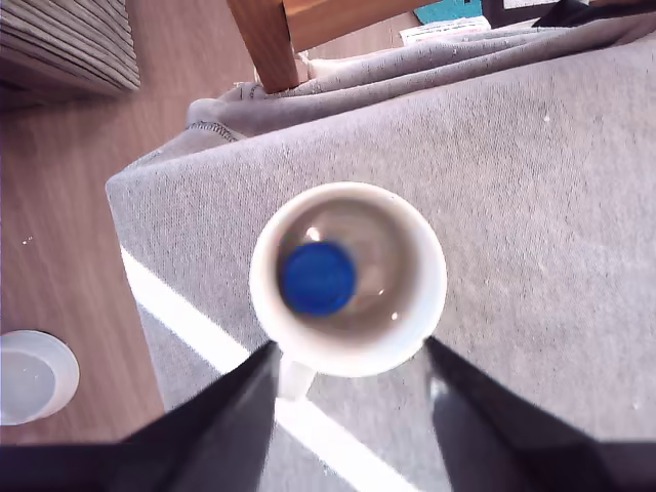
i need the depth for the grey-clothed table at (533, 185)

0.268m

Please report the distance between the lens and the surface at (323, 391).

0.279m

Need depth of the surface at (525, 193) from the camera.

0.268m

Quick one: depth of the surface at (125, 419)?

1.149m

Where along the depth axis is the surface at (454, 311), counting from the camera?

0.274m

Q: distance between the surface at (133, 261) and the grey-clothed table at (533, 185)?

0.234m

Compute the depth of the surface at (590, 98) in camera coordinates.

0.263m

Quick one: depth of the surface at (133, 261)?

0.268m

